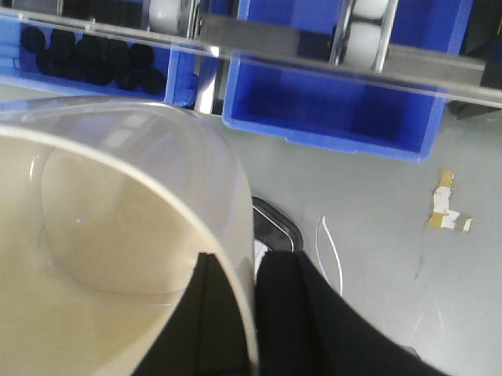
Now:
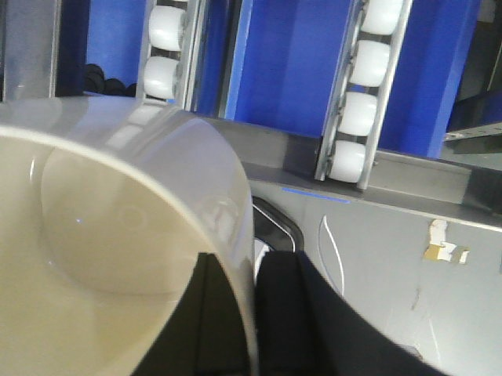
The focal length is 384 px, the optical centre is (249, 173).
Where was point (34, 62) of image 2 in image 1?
out of view
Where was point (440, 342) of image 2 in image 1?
[444, 309]
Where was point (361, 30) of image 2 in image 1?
out of view
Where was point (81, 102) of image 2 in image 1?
moved
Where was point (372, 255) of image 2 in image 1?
[376, 223]
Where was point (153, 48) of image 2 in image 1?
out of view
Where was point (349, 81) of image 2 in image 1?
out of view
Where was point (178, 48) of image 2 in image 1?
out of view
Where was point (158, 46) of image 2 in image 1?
out of view
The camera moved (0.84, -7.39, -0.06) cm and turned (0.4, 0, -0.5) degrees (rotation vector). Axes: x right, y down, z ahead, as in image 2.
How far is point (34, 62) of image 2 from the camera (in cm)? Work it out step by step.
In image 1: out of view, so can't triangulate
Depth: about 26.7 cm
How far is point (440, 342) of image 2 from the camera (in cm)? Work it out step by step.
In image 1: (444, 309)
Lens distortion: small
Without the rotation = (444, 309) rotated by (-0.4, 0, 0.5) degrees = (443, 314)
Disparity in y = 314 - 342 = -28 px
Pixels from centre = 314 - 173 = 141 px
Depth = (focal length * move down - pixels from centre * move ahead) / disparity = (384 * (-7.39) - 141 * (-0.06)) / (-28) = (-2837.76 - (-8.46)) / (-28) = -2829.3 / (-28) = 101.0 cm
